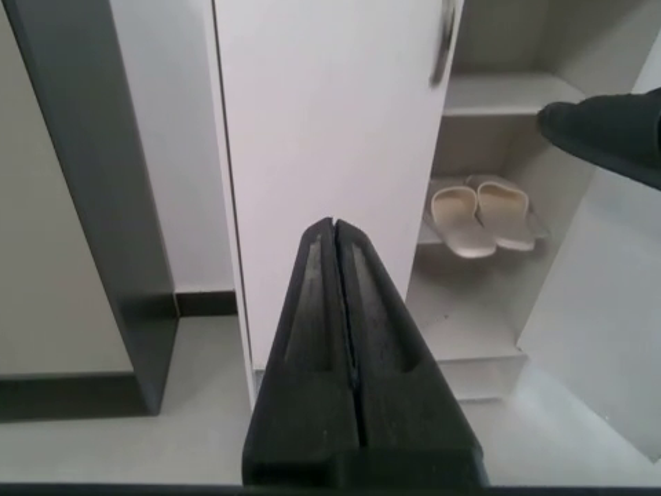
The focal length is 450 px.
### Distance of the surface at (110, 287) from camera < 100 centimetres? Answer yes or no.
Yes.

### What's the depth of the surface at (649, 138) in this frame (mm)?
Around 323 millimetres.

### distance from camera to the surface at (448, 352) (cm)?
Around 80.9 centimetres.

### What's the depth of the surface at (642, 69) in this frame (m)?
Around 0.532 metres.

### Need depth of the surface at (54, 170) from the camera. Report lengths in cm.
Around 50.3 centimetres.

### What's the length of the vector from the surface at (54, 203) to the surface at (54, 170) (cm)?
Around 4.6 centimetres.

